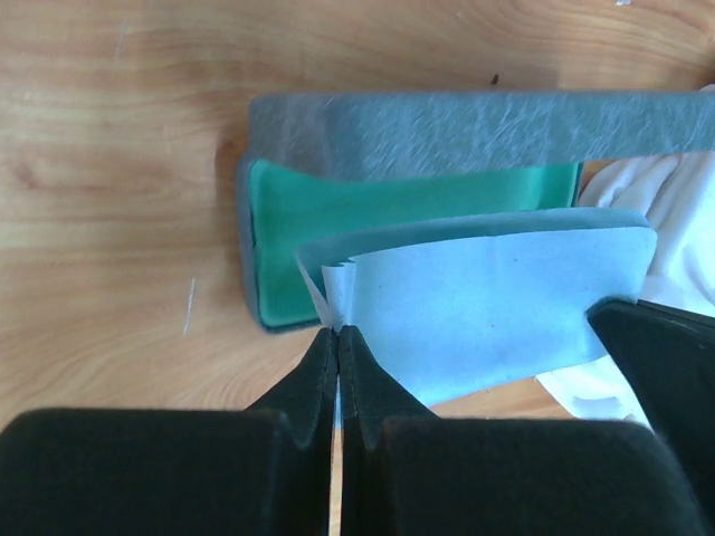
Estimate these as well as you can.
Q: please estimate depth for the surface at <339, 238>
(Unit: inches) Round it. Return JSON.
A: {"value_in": 6}
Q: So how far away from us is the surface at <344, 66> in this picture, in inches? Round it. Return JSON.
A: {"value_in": 7}
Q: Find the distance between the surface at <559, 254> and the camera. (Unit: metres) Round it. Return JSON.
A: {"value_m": 0.16}
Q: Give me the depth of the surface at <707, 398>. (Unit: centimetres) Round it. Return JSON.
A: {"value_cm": 15}
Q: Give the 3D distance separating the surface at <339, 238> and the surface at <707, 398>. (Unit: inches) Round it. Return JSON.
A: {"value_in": 5}
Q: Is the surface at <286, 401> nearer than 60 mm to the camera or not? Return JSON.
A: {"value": false}
